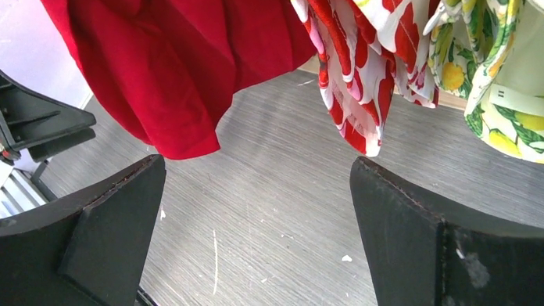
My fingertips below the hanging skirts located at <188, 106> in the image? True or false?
True.

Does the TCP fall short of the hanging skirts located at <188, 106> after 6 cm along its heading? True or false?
True.

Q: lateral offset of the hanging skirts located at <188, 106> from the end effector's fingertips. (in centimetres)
left by 7.0

